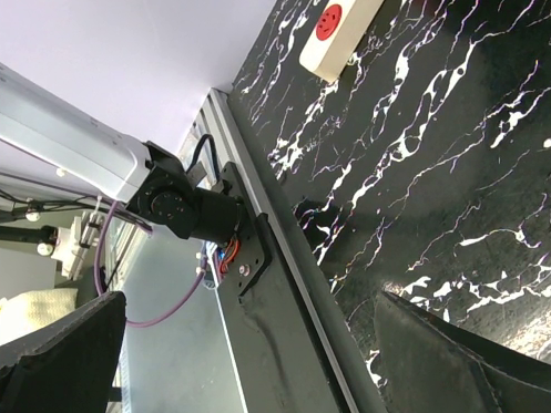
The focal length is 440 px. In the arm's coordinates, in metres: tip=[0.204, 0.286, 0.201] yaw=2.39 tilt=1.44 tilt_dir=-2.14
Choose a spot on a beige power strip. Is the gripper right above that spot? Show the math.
Beige power strip: pixel (356, 1)
Going straight down, the gripper lands at: (527, 361)
Offset right in the picture ~ -0.039 m
Offset up in the picture ~ 0.341 m
Picture right, in the arm's axes = (cos(yaw), sin(yaw)) = (cos(2.39), sin(2.39)) = (-0.731, 0.683)
Picture up, in the arm's axes = (-sin(yaw), cos(yaw)) = (-0.683, -0.731)
Move = offset right * picture right + offset up * picture up = -0.039 * (-0.731, 0.683) + 0.341 * (-0.683, -0.731) = (-0.204, -0.276) m
Target = tip + move = (0.204, 0.286) + (-0.204, -0.276) = (0.000, 0.010) m
Length of the move = sqrt((-0.204)**2 + (-0.276)**2) = 0.343 m
Lined up (within 0.02 m)? 0.343 >= 0.02, so no
